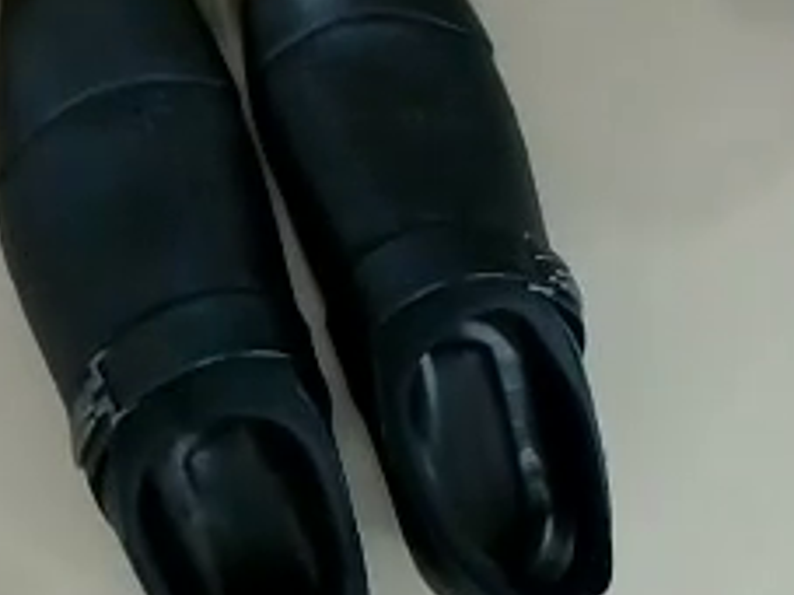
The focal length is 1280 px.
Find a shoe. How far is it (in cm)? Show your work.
Pixel: (134, 197)
Endpoints: (45, 355), (290, 283)
Size in pixels = sqrt((290 - 45)^2 + (355 - 283)^2) = 255 px
Actual size ≈ 8.2 cm
Depth = focal length * actual size / size in pixels = 1280 * 8.2 / 255 = 41.2 cm
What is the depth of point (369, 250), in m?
0.38
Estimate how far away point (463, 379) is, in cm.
38.8
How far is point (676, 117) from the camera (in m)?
0.48
